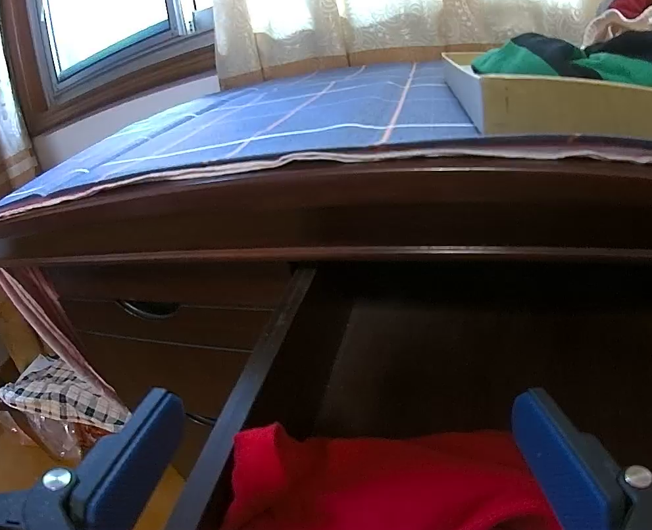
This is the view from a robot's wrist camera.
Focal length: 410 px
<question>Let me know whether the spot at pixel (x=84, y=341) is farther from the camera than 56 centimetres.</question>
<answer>nope</answer>
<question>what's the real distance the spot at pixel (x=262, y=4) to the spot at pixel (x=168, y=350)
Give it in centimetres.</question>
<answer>63.2 centimetres</answer>
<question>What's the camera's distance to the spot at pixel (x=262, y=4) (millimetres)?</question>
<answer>634 millimetres</answer>
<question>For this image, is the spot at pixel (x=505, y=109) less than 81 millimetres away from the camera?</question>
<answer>nope</answer>
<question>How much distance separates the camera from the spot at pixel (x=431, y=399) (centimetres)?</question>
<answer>23.5 centimetres</answer>
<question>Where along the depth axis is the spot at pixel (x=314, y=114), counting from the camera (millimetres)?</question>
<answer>284 millimetres</answer>
